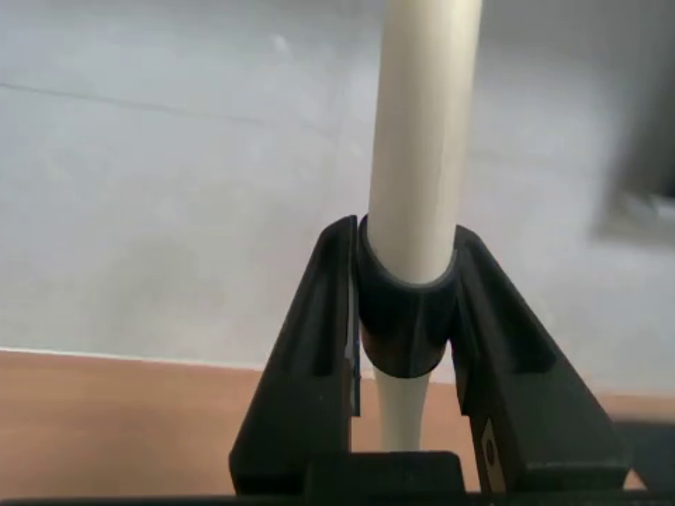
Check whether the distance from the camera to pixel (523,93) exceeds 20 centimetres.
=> Yes
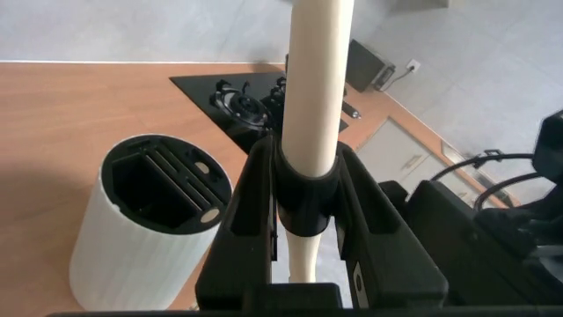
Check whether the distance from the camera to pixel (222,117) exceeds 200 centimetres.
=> No
